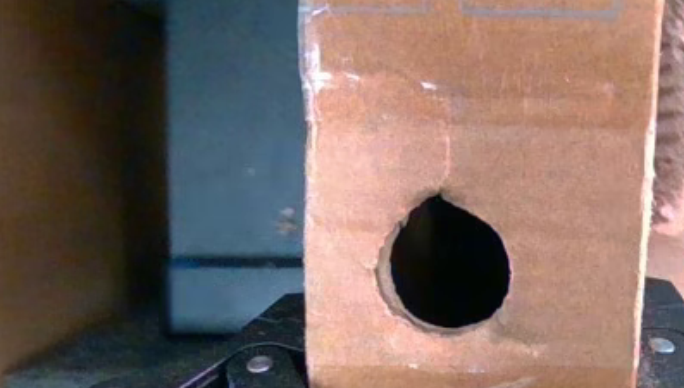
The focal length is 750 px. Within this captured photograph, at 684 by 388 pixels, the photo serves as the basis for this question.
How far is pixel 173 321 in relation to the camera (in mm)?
446

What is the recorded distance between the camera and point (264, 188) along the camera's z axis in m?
0.448

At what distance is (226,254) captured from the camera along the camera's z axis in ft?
1.481

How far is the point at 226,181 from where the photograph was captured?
0.452 metres

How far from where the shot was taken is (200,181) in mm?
454

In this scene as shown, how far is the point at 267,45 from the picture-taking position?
1.461 ft

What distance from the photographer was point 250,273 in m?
0.441

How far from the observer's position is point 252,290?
441 mm
